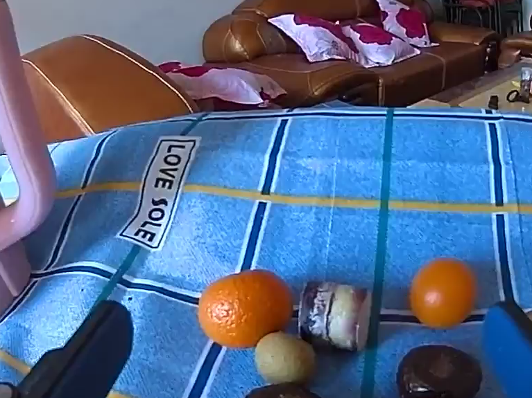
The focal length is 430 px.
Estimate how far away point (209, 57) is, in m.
2.39
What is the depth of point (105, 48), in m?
1.04
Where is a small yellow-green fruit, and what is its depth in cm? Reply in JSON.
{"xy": [281, 358], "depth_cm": 17.6}
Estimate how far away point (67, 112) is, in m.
0.90
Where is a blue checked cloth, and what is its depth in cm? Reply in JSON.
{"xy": [339, 195], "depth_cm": 28.2}
